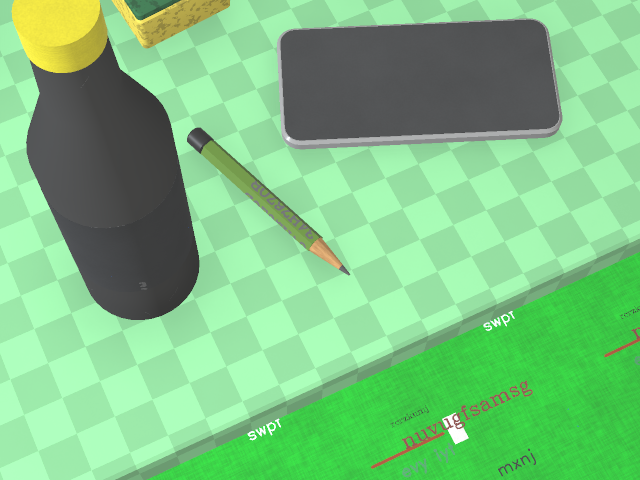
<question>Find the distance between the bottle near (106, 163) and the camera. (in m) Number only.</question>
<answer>0.465</answer>
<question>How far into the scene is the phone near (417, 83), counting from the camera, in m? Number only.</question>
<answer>0.654</answer>
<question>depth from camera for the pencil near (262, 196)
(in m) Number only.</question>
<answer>0.623</answer>
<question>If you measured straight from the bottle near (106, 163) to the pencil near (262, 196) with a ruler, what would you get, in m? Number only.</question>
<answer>0.168</answer>
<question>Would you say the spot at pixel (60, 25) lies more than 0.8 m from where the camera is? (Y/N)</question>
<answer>N</answer>
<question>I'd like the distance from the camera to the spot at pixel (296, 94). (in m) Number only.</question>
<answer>0.650</answer>
